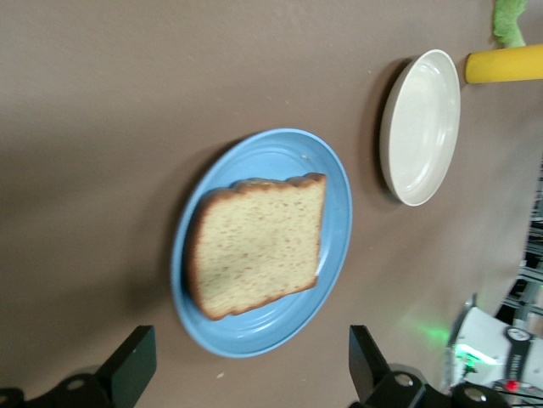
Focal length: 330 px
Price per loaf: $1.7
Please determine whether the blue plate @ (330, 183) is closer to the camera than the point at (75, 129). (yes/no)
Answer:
no
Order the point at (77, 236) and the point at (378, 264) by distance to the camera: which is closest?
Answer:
the point at (77, 236)
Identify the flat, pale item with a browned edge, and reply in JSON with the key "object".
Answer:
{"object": "slice of bread"}
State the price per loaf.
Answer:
The price per loaf is $1.7.
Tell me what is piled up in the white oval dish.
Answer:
Nothing; the white dish is empty.
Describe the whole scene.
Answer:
A slice of bread sits on a blue plate on a brownish surface, with an empty white oval dish nearby. Part of a yellow object and something green show at the upper right. Dark gripper fingers reach in from the bottom, and some robotic equipment with a green light is at the lower right.
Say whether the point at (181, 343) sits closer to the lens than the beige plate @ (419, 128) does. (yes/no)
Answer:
yes
